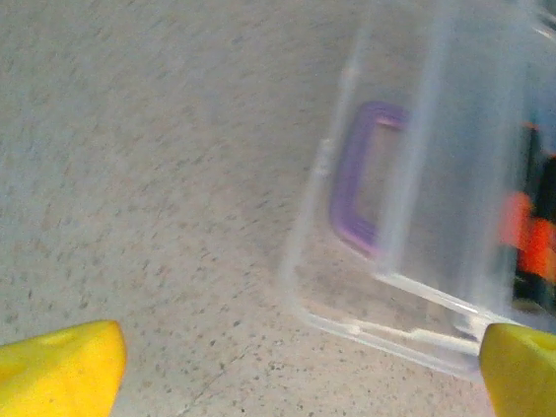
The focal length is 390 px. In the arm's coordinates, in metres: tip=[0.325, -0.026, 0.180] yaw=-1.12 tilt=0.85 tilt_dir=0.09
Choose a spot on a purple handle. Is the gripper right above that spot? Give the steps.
Purple handle: pixel (349, 223)
Where the gripper would land: (204, 331)
Error right in the image: about 0.104 m
Error up in the image: about 0.080 m
Image right, in the arm's axes = (cos(yaw), sin(yaw)) = (cos(-1.12), sin(-1.12)) = (0.436, -0.900)
Image up, in the arm's axes = (-sin(yaw), cos(yaw)) = (0.900, 0.436)
Move = error right * image right + error up * image up = 0.104 * (0.436, -0.900) + 0.080 * (0.900, 0.436) = (0.117, -0.059) m
Goal = tip + move = (0.325, -0.026) + (0.117, -0.059) = (0.442, -0.085) m
Length of the move = sqrt(0.117^2 + (-0.059)^2) = 0.131 m
Lined up (within 0.02 m)? 0.131 >= 0.02, so no
